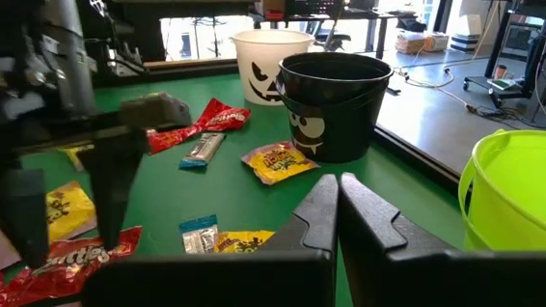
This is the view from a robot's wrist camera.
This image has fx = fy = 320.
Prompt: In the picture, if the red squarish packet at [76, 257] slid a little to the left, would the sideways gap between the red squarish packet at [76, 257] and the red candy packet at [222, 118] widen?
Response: Yes.

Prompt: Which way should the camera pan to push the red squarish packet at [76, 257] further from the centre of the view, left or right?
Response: Right.

